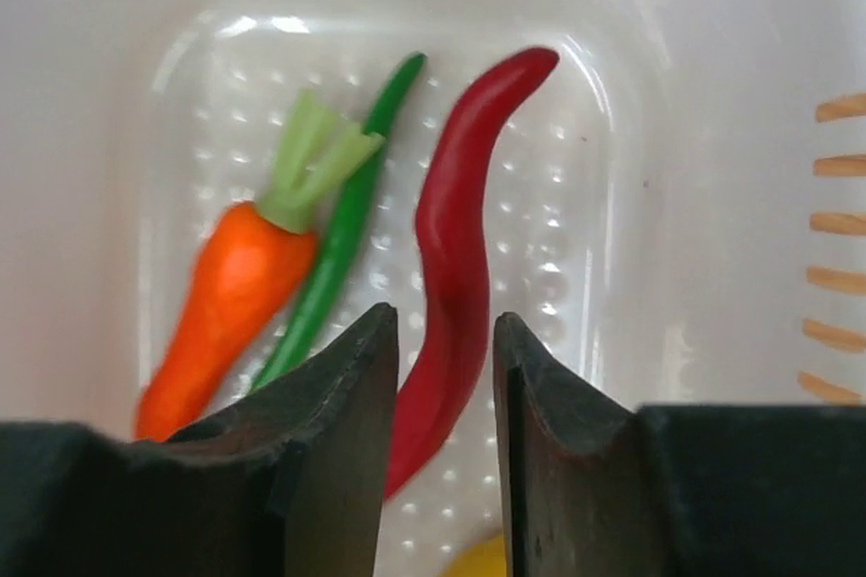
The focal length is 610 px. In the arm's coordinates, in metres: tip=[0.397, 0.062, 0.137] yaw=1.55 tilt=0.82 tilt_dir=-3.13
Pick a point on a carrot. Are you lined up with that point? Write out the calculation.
Carrot: at (255, 257)
Going straight down, the gripper lands at: (448, 310)
Offset right in the picture ≈ -0.080 m
Offset up in the picture ≈ 0.010 m
Picture right, in the arm's axes = (cos(yaw), sin(yaw)) = (cos(1.55), sin(1.55)) = (0.021, 1.000)
Picture up, in the arm's axes = (-sin(yaw), cos(yaw)) = (-1.000, 0.021)
Move = offset right × picture right + offset up × picture up = -0.080 × (0.021, 1.000) + 0.010 × (-1.000, 0.021) = (-0.012, -0.080) m
New position = tip + move = (0.397, 0.062) + (-0.012, -0.080) = (0.385, -0.018) m
Length of the move = √((-0.012)² + (-0.080)²) = 0.081 m
Lined up (within 0.02 m)? 0.081 ≥ 0.02, so no
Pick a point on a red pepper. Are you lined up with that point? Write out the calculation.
Red pepper: at (442, 380)
Going straight down, the gripper lands at: (448, 310)
Offset right in the picture ≈ -0.002 m
Offset up in the picture ≈ -0.019 m
Picture right, in the arm's axes = (cos(yaw), sin(yaw)) = (cos(1.55), sin(1.55)) = (0.021, 1.000)
Picture up, in the arm's axes = (-sin(yaw), cos(yaw)) = (-1.000, 0.021)
Move = offset right × picture right + offset up × picture up = -0.002 × (0.021, 1.000) + (-0.019) × (-1.000, 0.021) = (0.019, -0.002) m
New position = tip + move = (0.397, 0.062) + (0.019, -0.002) = (0.416, 0.060) m
Length of the move = √(0.019² + (-0.002)²) = 0.019 m
Lined up (within 0.02 m)? 0.019 < 0.02, so yes
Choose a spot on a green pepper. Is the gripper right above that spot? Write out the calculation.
Green pepper: at (356, 199)
Going straight down, the gripper lands at: (448, 310)
Offset right in the picture ≈ -0.046 m
Offset up in the picture ≈ 0.033 m
Picture right, in the arm's axes = (cos(yaw), sin(yaw)) = (cos(1.55), sin(1.55)) = (0.021, 1.000)
Picture up, in the arm's axes = (-sin(yaw), cos(yaw)) = (-1.000, 0.021)
Move = offset right × picture right + offset up × picture up = -0.046 × (0.021, 1.000) + 0.033 × (-1.000, 0.021) = (-0.034, -0.045) m
New position = tip + move = (0.397, 0.062) + (-0.034, -0.045) = (0.363, 0.017) m
Length of the move = √((-0.034)² + (-0.045)²) = 0.056 m
Lined up (within 0.02 m)? 0.056 ≥ 0.02, so no
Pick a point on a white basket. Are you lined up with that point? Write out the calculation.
White basket: at (106, 41)
Going straight down, the gripper lands at: (448, 310)
Offset right in the picture ≈ -0.138 m
Offset up in the picture ≈ 0.095 m
Picture right, in the arm's axes = (cos(yaw), sin(yaw)) = (cos(1.55), sin(1.55)) = (0.021, 1.000)
Picture up, in the arm's axes = (-sin(yaw), cos(yaw)) = (-1.000, 0.021)
Move = offset right × picture right + offset up × picture up = -0.138 × (0.021, 1.000) + 0.095 × (-1.000, 0.021) = (-0.098, -0.136) m
New position = tip + move = (0.397, 0.062) + (-0.098, -0.136) = (0.299, -0.074) m
Length of the move = √((-0.098)² + (-0.136)²) = 0.168 m
Lined up (within 0.02 m)? 0.168 ≥ 0.02, so no
